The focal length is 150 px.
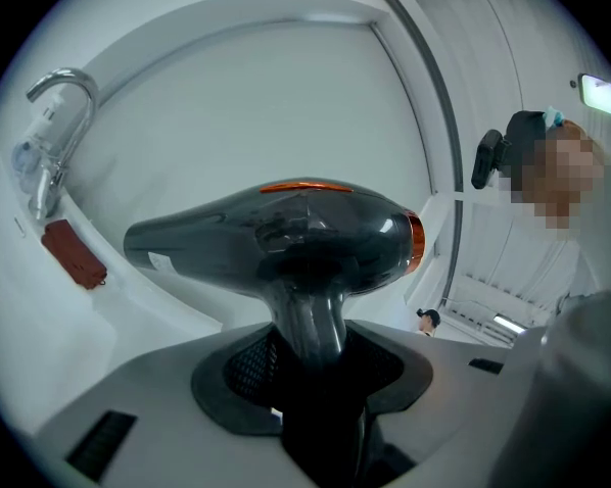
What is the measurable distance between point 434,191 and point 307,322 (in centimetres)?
191.8

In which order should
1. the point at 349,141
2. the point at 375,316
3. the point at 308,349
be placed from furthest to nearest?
1. the point at 375,316
2. the point at 349,141
3. the point at 308,349

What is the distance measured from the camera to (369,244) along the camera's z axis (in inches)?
3.22

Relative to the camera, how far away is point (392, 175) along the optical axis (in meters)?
0.90

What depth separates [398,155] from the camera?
0.89m

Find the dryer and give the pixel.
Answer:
(287, 245)

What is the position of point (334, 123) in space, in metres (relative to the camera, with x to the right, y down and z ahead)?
(0.129, -0.548, 0.590)

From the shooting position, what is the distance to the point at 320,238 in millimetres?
76

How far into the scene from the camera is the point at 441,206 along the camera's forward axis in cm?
121.8

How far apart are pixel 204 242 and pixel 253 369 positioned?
7.5 centimetres

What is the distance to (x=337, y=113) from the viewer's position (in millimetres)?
583

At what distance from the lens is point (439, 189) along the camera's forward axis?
1.26 meters

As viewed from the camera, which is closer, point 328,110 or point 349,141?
point 328,110

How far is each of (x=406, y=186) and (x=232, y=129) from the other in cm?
117.4

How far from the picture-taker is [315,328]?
0.246ft

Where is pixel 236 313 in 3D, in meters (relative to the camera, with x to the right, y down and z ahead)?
(-0.285, 0.288, 0.573)

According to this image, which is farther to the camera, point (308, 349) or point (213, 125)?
point (213, 125)

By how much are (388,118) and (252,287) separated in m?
1.21
